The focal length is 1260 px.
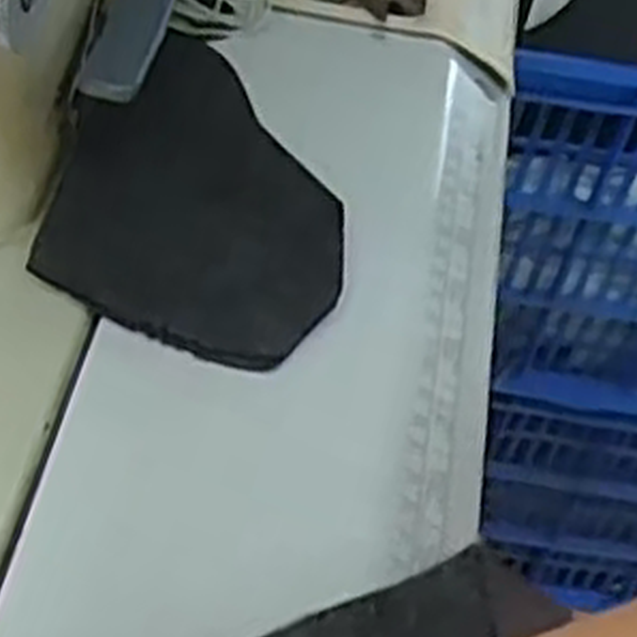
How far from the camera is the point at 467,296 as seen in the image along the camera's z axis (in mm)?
423

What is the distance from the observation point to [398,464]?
37.0 cm

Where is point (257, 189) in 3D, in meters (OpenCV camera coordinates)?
(-0.019, -0.041, 0.401)

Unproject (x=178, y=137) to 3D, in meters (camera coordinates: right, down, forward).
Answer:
(-0.046, -0.059, 0.406)

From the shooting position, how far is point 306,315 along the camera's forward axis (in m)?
0.382

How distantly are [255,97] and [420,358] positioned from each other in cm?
11.4

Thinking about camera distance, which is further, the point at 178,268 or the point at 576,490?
the point at 576,490

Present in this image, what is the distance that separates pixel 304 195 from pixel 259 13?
99mm

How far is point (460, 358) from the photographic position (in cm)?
40.9

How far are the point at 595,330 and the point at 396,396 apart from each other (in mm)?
518

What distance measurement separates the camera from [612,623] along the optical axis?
0.895 feet

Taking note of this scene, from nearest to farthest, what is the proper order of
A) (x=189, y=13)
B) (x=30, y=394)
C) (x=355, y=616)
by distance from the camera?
(x=355, y=616) → (x=30, y=394) → (x=189, y=13)

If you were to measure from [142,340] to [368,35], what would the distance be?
170 mm

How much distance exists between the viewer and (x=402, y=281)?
0.408m

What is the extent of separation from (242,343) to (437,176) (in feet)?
0.360

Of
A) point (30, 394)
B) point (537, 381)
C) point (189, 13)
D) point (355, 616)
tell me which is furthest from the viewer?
point (537, 381)

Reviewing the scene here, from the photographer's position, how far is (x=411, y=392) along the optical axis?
1.272 feet

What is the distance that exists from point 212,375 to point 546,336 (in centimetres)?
55.0

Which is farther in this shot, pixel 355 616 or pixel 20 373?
pixel 20 373

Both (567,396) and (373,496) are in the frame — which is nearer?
(373,496)

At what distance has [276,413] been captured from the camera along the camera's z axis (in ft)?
1.204

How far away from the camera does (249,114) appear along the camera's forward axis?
432 millimetres

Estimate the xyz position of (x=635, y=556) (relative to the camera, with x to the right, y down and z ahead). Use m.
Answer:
(0.253, 0.189, 1.062)
